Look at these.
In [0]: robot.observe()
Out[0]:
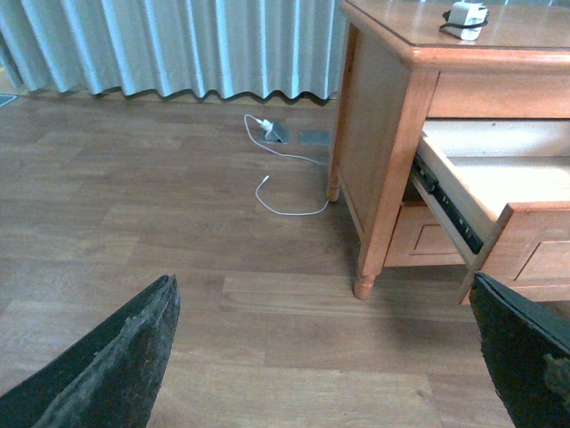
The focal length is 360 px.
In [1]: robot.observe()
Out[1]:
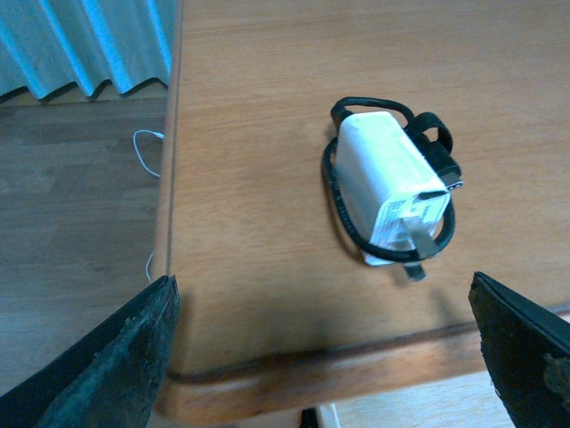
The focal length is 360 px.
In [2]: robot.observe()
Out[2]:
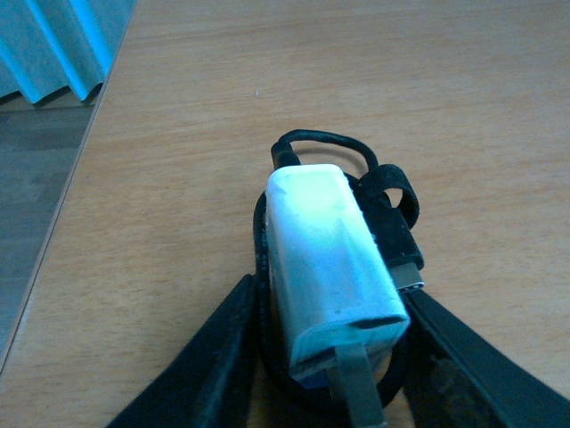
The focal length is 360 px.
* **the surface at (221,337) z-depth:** 74mm
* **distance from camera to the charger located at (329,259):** 75mm
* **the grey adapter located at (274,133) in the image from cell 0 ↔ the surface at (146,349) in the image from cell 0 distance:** 1268mm
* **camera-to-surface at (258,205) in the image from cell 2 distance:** 113mm
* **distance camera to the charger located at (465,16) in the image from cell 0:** 426mm
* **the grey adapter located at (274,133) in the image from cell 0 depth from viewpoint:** 1301mm
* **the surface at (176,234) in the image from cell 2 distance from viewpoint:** 120mm
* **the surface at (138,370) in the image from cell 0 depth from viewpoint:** 78mm
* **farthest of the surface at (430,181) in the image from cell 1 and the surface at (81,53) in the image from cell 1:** the surface at (81,53) in the image from cell 1
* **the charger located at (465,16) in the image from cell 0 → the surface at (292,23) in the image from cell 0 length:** 1075mm
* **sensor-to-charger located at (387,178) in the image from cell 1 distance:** 111mm
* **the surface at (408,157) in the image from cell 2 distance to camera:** 143mm
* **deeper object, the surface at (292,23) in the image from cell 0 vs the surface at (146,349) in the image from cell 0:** the surface at (292,23) in the image from cell 0
